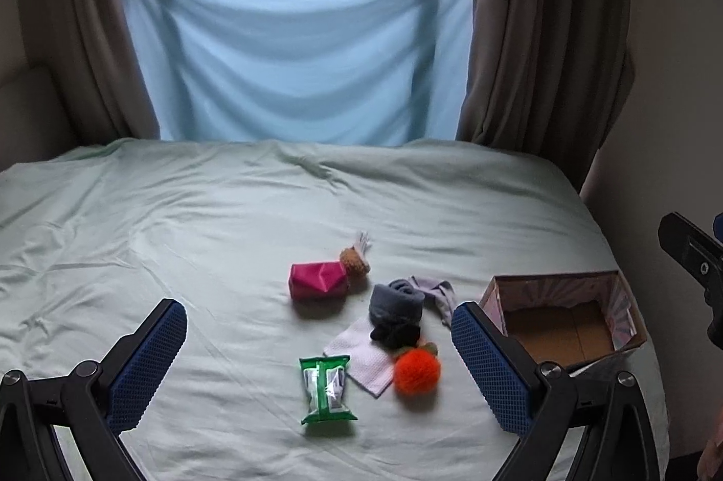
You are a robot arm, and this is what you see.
Scanning this photo from bottom to top, which of the pink pouch or the green wipes pack do you reach last?
A) the green wipes pack B) the pink pouch
Answer:
B
Would the test x > width / 2 evaluate to true for the cardboard box at (571, 321)?
A) no B) yes
Answer:
B
